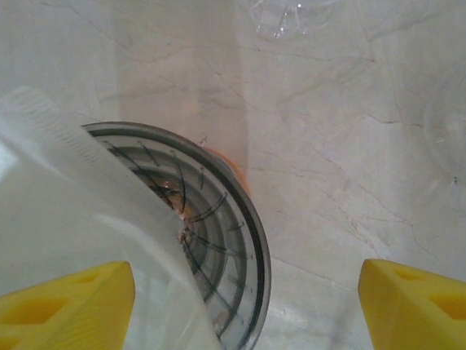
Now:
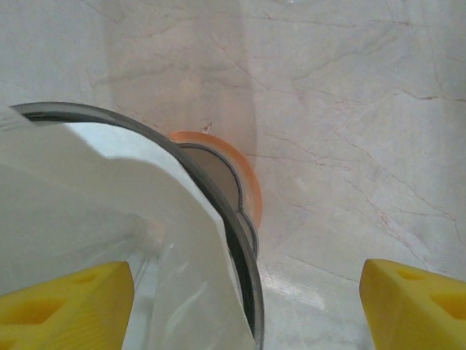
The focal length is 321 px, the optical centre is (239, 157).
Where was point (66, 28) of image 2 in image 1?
[78, 50]
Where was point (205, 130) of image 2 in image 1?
[201, 144]
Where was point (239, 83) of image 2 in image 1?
[232, 104]
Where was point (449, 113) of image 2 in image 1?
[406, 135]
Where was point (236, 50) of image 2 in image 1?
[230, 75]
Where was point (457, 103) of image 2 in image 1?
[413, 127]
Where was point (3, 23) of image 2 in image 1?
[20, 42]
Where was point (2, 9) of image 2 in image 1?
[20, 30]
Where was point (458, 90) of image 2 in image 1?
[413, 117]
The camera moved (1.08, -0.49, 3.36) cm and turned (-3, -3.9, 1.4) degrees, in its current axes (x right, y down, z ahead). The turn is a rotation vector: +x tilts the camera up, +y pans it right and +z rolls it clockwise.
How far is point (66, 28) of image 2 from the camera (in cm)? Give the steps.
In image 1: (78, 50)
Lens distortion: small
With the camera's turn undone = (78, 50) rotated by (3, 3.9, -1.4) degrees = (99, 38)
Disparity in x = 99 − 66 = 33 px
Pixels from centre = 99 − 239 = -140 px
Depth = (focal length × move right − pixels from centre × move ahead) ÷ disparity = (321 × 1.08 − (-140) × 3.36) ÷ 33 = (346.68 − (-470.4)) ÷ 33 = 817.08 ÷ 33 = 24.8 cm
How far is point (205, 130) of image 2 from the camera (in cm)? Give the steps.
In image 1: (201, 144)
Lens distortion: small
With the camera's turn undone = (201, 144) rotated by (3, 3.9, -1.4) degrees = (222, 128)
Disparity in x = 222 − 205 = 17 px
Pixels from centre = 222 − 239 = -17 px
Depth = (focal length × move right − pixels from centre × move ahead) ÷ disparity = (321 × 1.08 − (-17) × 3.36) ÷ 17 = (346.68 − (-57.12)) ÷ 17 = 403.8 ÷ 17 = 23.8 cm
